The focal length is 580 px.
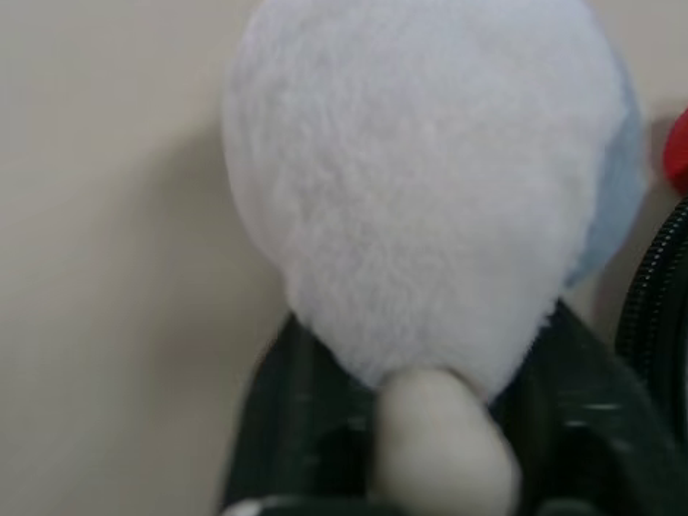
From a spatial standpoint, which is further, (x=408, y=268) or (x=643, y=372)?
(x=643, y=372)

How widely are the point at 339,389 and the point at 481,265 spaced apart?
0.066 ft

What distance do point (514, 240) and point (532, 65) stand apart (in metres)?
0.022

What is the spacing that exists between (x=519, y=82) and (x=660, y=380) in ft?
0.248

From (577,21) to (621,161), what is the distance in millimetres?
21

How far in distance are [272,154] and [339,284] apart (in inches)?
0.71

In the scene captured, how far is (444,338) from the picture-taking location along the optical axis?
0.062 metres

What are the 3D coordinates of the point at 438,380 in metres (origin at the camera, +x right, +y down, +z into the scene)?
(0.010, 0.013, 0.061)

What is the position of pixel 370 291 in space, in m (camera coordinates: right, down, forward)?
(0.003, 0.004, 0.062)

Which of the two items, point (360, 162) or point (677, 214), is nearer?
point (360, 162)

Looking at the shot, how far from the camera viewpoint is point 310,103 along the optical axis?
68 millimetres

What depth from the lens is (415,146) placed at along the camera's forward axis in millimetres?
63

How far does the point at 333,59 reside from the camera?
0.069 metres

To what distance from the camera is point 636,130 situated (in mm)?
75

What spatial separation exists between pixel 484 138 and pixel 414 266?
1.7 cm

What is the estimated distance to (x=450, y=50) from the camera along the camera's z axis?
67mm

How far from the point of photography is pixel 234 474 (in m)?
0.062

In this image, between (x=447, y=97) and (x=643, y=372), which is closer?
(x=447, y=97)

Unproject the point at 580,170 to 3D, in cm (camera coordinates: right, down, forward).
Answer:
(2.7, -1.0, 6.4)

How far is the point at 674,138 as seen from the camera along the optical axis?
0.443 ft

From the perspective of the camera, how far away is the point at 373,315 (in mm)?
62
